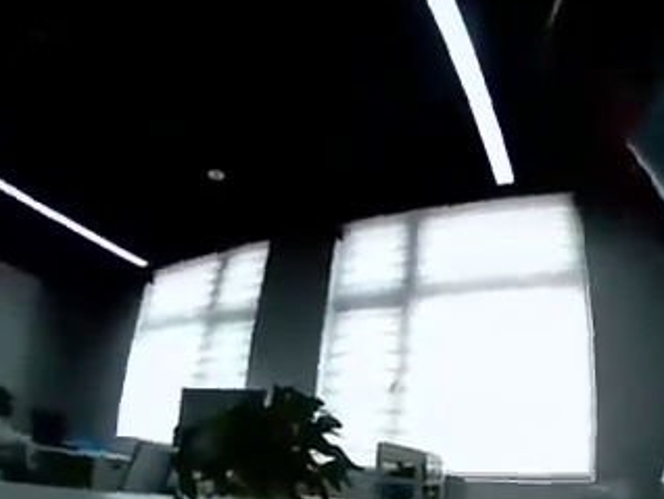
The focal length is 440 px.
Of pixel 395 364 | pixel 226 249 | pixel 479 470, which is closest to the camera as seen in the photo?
pixel 479 470

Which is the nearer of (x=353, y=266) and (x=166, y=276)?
(x=353, y=266)

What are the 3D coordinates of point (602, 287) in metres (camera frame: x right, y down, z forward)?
(1.653, 0.164, 2.336)

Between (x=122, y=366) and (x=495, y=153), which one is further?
(x=122, y=366)

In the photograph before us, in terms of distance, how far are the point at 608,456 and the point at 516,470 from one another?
0.546m

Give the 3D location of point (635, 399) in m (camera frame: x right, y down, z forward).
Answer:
(1.686, 0.765, 1.906)

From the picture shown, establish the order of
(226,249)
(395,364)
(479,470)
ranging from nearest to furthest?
(479,470) < (395,364) < (226,249)

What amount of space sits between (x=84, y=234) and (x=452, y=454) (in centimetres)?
369.1

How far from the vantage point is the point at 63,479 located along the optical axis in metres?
2.423

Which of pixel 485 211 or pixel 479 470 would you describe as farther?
pixel 485 211

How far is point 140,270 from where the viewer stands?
16.494ft

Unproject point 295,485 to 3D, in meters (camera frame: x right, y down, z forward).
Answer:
(-0.103, 0.566, 0.958)

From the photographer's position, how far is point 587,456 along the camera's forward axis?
6.278ft

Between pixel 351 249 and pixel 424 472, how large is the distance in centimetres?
233.6

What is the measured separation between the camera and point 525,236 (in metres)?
2.784

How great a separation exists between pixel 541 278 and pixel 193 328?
118.47 inches

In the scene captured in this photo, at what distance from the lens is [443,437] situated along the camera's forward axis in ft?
7.832

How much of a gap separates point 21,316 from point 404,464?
180.02 inches

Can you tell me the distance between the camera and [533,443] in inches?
83.02

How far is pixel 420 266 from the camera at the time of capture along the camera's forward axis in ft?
10.073

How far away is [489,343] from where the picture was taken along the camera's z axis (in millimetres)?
2550

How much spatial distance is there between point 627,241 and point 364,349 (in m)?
1.943

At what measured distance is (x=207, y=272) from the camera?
4181 millimetres
